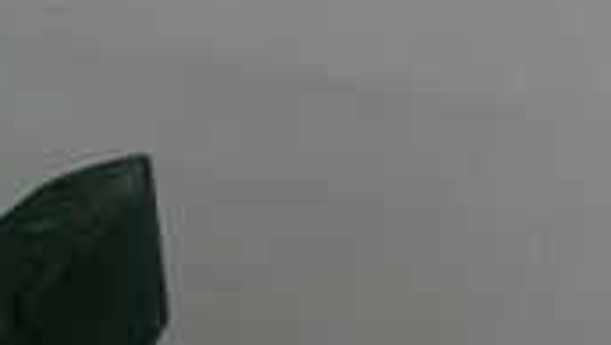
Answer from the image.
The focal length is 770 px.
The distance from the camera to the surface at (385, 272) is 14 cm.
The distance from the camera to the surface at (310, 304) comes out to 14 cm.
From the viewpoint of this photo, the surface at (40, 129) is 15 cm away.
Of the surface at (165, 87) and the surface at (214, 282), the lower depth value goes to the surface at (214, 282).
